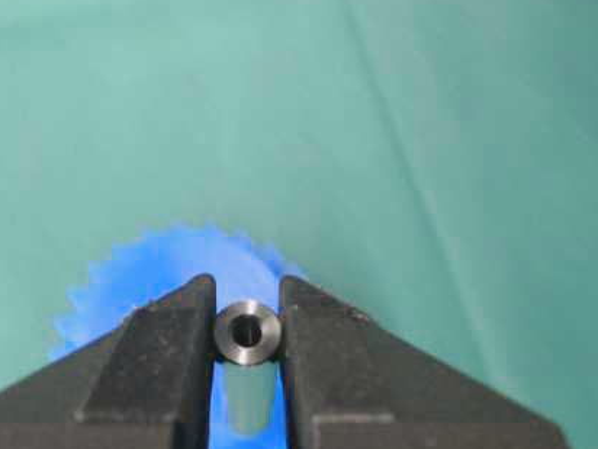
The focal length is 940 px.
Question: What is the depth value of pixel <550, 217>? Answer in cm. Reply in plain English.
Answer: That's 31.6 cm.

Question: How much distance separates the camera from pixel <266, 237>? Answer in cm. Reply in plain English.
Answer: 31.3 cm.

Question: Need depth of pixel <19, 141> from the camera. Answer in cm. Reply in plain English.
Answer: Pixel <19, 141> sits about 33.3 cm away.

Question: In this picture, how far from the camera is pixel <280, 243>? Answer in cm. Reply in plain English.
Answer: The camera is 31.2 cm from pixel <280, 243>.

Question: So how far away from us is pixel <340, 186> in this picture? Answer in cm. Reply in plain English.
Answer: 32.3 cm, roughly.

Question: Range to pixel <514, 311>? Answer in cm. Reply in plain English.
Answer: Close to 29.9 cm.

